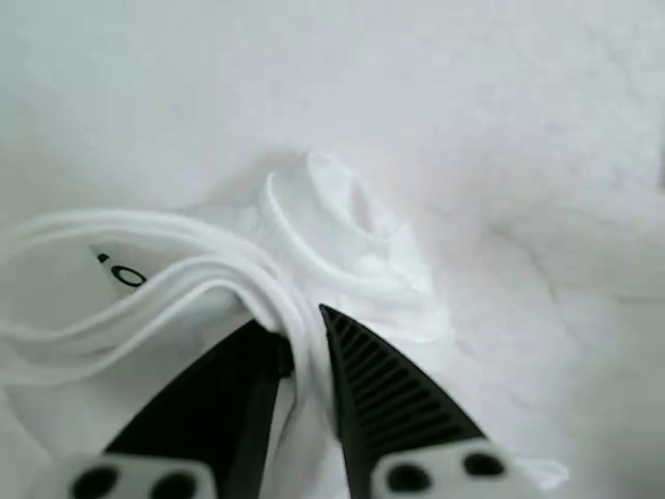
Along the viewing direction, how far away is the point at 499,431, in millimeters?
about 205 mm
Need depth of the point at 605,18 from the camera. I need it in millimeters.
about 172 mm
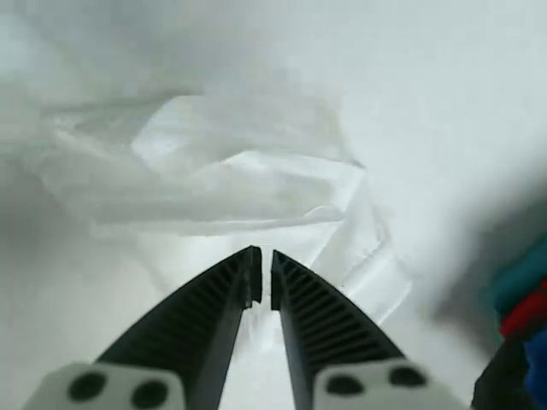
Along the viewing direction, how far away is the point at 435,128, in millimeters?
about 184 mm
Need depth of the point at 355,69 from the camera. I need it in millimeters.
about 176 mm
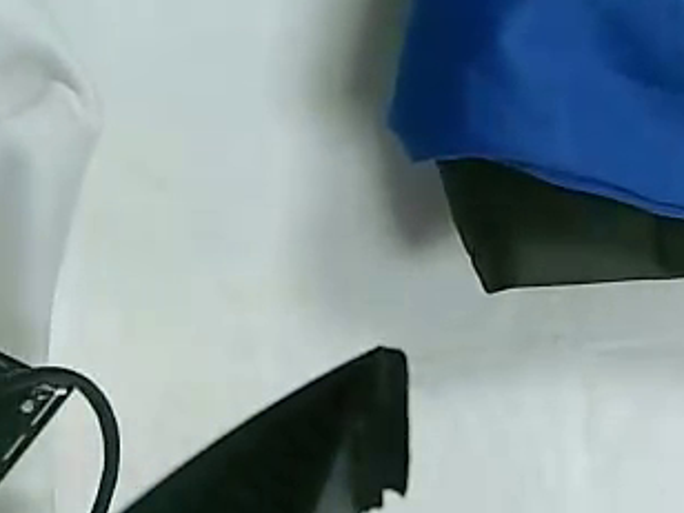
Along the viewing direction, how far away is the point at 507,385, in millimeters?
about 309 mm
Need depth of the point at 314,405 from the camera. I need it in millimeters.
about 124 mm
